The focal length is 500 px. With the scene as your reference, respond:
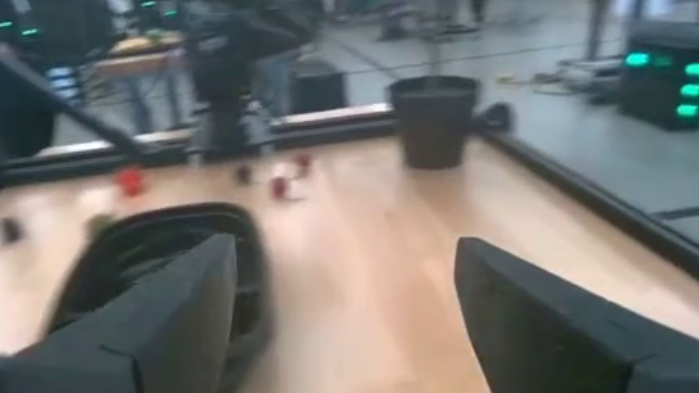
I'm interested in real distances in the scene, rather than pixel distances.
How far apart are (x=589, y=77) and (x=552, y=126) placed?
0.77 meters

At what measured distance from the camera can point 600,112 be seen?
3314 mm

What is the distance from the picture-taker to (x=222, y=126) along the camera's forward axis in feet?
2.31

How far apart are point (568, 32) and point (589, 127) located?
151.3cm

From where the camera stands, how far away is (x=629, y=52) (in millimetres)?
3118

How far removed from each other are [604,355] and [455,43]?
4914mm

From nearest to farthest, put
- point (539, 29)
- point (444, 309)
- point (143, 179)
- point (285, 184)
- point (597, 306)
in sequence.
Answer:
1. point (597, 306)
2. point (444, 309)
3. point (285, 184)
4. point (143, 179)
5. point (539, 29)

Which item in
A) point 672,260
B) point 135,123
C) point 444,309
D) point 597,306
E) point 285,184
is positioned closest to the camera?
point 597,306

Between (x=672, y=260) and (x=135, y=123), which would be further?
(x=135, y=123)

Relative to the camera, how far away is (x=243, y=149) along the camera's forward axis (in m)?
0.72

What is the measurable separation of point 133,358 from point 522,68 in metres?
4.33

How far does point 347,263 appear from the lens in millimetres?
460

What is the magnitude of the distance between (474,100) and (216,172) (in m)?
0.35

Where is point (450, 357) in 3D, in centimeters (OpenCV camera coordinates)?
(6.7, 10.9, 34.7)

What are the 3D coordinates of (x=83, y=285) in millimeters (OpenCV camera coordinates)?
(-211, 70, 375)

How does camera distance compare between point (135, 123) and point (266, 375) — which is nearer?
point (266, 375)

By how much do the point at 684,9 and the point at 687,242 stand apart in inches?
136.57

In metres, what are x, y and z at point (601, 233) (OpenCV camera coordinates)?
(0.231, 0.034, 0.484)

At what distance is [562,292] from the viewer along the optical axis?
0.295ft

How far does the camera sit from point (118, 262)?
1.396ft

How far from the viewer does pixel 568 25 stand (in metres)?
4.24

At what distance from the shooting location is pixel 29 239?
53.3 cm

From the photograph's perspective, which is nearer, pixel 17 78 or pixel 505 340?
pixel 505 340
